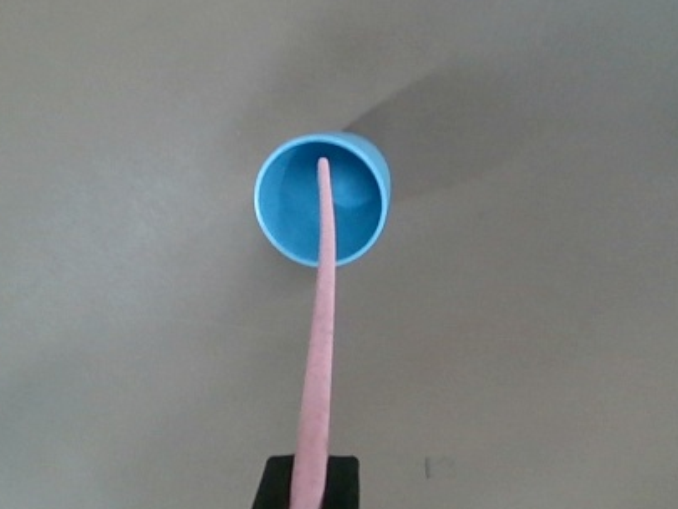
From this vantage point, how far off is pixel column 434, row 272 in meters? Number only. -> 0.491
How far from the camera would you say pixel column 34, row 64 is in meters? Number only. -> 0.499
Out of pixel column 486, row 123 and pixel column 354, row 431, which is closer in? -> pixel column 486, row 123
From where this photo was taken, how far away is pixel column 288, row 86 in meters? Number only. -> 0.471
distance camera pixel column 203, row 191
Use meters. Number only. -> 0.506
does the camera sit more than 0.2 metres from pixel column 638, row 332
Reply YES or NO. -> YES.
